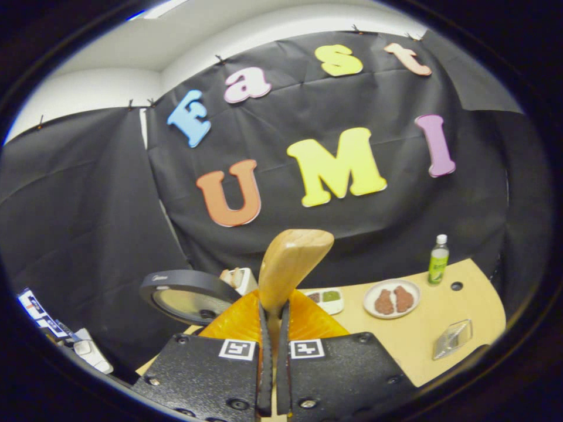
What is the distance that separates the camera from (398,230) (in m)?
0.687

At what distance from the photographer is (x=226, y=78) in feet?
2.311

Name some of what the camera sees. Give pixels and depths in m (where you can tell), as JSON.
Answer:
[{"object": "white container", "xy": [239, 278], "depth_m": 0.629}, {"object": "spoon handle", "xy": [294, 261], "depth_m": 0.092}, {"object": "green bottle", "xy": [438, 258]}, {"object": "small clear box", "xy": [453, 338]}, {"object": "divided dish", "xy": [325, 298], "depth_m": 0.622}, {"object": "cooker lid", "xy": [185, 293]}]

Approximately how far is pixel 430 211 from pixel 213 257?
102.5cm

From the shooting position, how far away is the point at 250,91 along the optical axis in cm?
70.0

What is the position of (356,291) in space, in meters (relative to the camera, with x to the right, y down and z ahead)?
(0.291, 0.346, 0.619)

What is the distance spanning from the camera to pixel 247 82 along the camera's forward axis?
2.270 ft

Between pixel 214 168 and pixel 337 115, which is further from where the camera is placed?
pixel 214 168

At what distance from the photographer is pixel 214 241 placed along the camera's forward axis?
2.616 ft

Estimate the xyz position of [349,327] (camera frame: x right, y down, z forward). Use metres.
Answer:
(0.220, 0.408, 0.452)

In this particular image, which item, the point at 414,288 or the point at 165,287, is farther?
the point at 414,288

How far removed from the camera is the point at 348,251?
0.755 metres

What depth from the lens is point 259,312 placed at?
0.100 m

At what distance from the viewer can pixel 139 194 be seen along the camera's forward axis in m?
0.740

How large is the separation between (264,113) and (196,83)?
48.1 cm

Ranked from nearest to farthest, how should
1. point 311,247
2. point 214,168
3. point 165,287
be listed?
1. point 311,247
2. point 165,287
3. point 214,168

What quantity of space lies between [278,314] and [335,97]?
0.863 meters

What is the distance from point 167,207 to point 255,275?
575 millimetres
